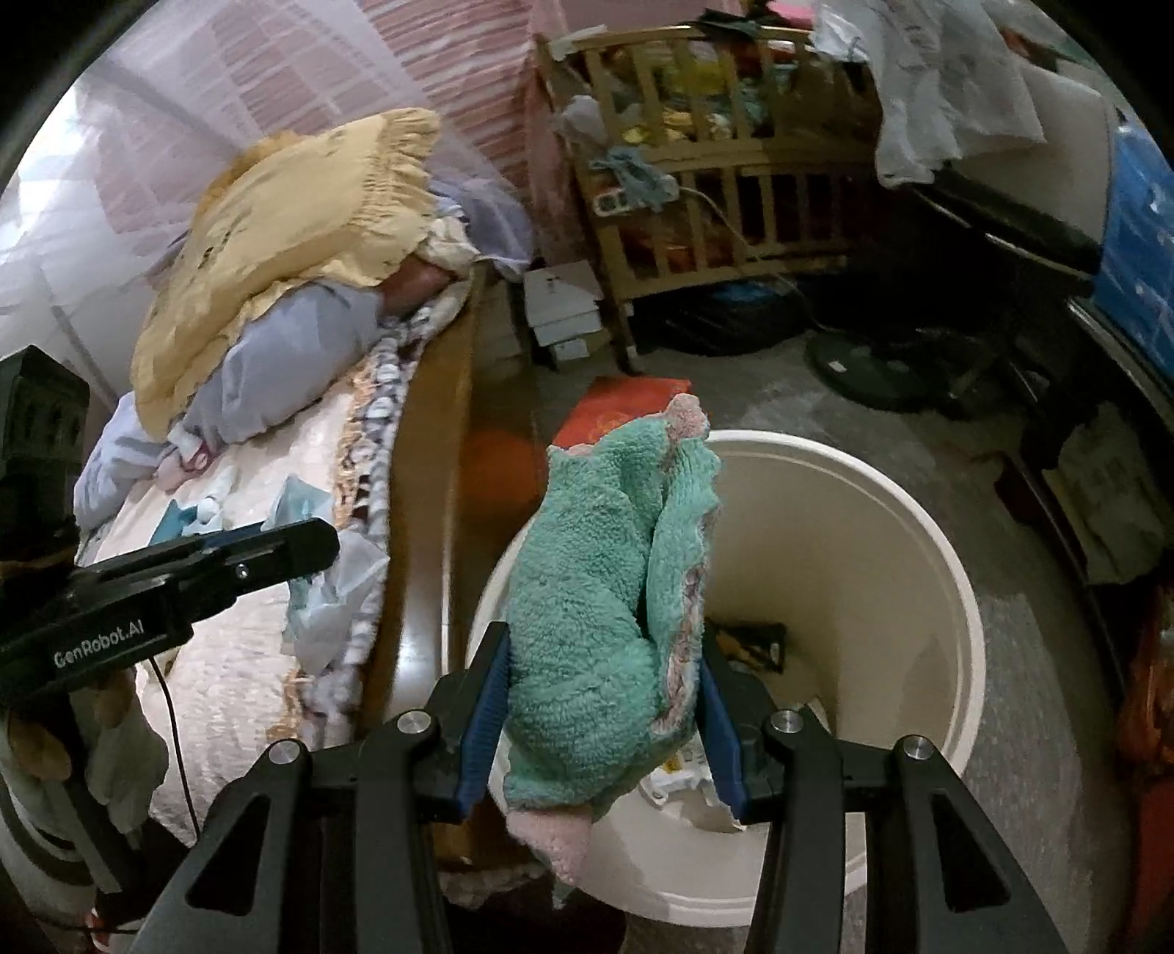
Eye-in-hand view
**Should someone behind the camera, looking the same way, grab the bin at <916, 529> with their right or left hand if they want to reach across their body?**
Left.

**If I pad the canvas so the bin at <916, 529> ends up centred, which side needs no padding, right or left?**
Left.

